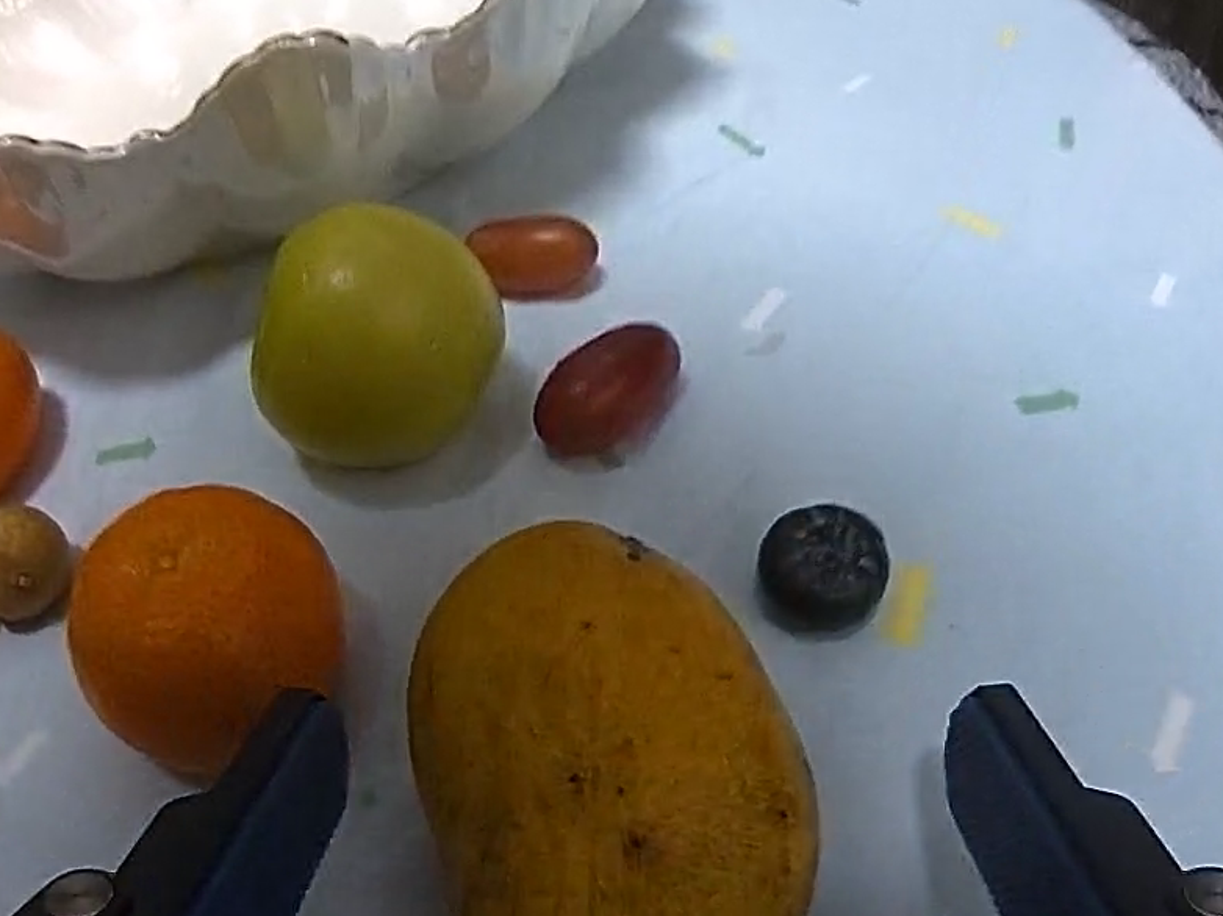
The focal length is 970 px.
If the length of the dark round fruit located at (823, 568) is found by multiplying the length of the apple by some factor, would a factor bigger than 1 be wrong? Yes
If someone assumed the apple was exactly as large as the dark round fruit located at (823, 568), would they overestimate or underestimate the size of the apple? Underestimate
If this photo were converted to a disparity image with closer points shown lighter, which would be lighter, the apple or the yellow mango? The yellow mango
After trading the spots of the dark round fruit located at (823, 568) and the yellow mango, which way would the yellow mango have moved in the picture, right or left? Right
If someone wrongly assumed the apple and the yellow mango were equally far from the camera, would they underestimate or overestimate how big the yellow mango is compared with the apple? Overestimate
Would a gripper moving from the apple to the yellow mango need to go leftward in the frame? No
